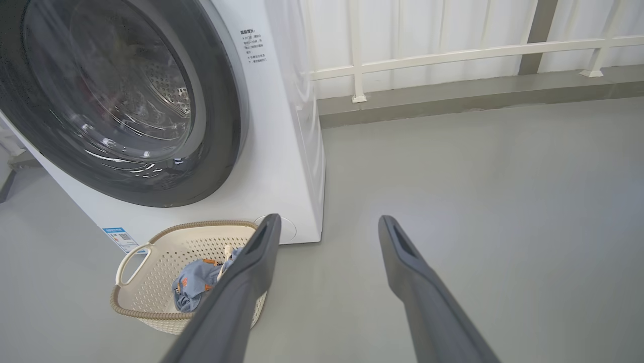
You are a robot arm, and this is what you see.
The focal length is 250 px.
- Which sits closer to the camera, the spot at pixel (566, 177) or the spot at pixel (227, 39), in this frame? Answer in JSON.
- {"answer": "spot at pixel (227, 39)"}
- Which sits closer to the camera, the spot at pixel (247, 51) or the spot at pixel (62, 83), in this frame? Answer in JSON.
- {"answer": "spot at pixel (247, 51)"}
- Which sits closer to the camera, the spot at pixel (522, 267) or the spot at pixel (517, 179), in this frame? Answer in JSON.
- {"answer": "spot at pixel (522, 267)"}
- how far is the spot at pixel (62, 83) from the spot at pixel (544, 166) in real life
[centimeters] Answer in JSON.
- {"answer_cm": 120.5}
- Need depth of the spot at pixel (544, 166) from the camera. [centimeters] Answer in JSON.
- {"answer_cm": 74.5}
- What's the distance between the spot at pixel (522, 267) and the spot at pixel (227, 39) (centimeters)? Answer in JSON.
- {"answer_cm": 68.8}
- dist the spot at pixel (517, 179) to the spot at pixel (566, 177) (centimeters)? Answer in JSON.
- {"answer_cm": 12.8}
